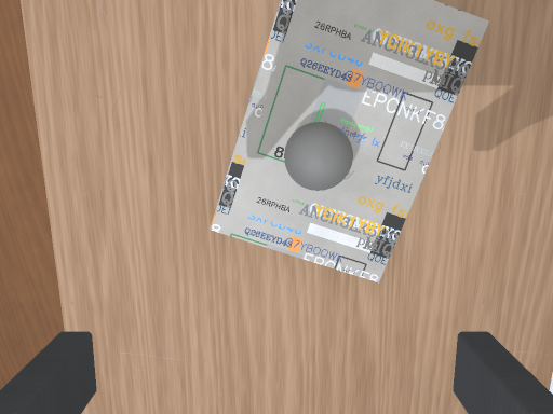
Farther one, the ball @ (319, 155) or the spot at pixel (84, 126)? spot at pixel (84, 126)
Tell me by how much the spot at pixel (1, 130) is farther from the camera than the spot at pixel (275, 73). (in m) 0.895
At what distance from the camera does the book @ (362, 91) appear in m? 0.279
Now find how far the ball @ (319, 155) is from the book @ (362, 91). (in m) 0.065
Estimate, in the real 3D scene, the distance from the spot at pixel (1, 130) to the spot at pixel (202, 364). (in m) 1.131
depth check: the spot at pixel (278, 22) vs the spot at pixel (527, 340), which is farther spot at pixel (527, 340)
How far from the camera would you say the spot at pixel (202, 364) is in m? 0.343
